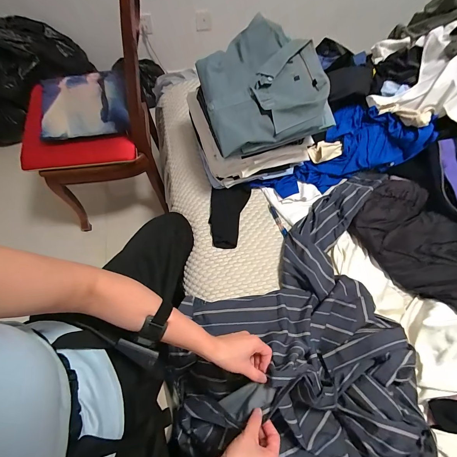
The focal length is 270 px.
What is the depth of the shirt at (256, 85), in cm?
65.6
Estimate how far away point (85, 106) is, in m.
0.894
